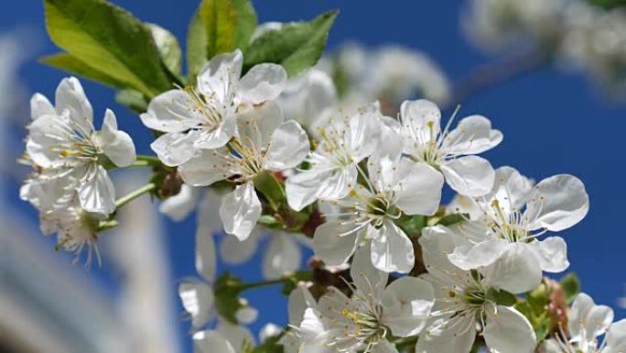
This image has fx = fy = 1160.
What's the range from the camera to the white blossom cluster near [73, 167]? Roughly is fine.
236 mm
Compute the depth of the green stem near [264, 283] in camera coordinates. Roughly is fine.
254 mm
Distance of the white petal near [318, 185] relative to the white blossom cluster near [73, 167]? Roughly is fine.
53 mm
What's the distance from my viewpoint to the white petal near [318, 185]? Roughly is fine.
219 mm
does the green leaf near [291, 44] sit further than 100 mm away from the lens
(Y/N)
Y
